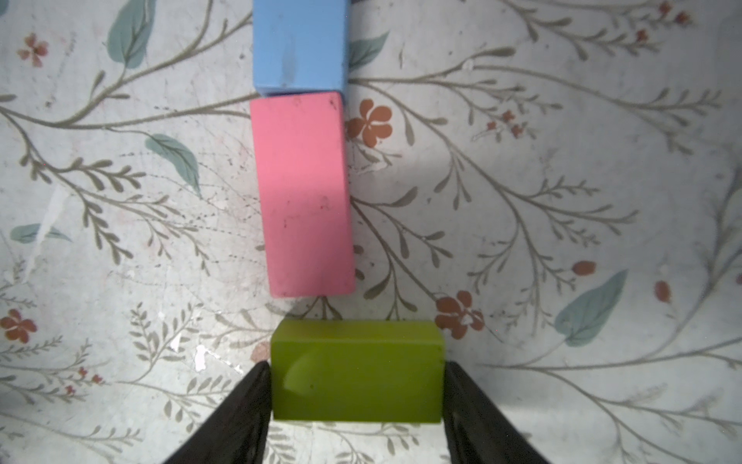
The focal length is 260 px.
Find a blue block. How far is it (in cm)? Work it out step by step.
Pixel: (298, 43)
Edge pixels: (253, 47), (348, 49)
Apparent span = √((348 - 253)² + (49 - 47)²) = 95 px
True span ≈ 2.9 cm
Distance from the camera = focal length · true span / apparent span = 260 · 2.9 / 95 = 7.9 cm
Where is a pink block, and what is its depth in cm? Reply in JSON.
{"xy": [305, 192], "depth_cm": 8.3}
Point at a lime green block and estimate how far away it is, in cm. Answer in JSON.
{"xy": [358, 369], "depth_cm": 8.9}
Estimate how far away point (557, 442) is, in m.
0.11
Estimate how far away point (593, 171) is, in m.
0.10
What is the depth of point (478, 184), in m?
0.10
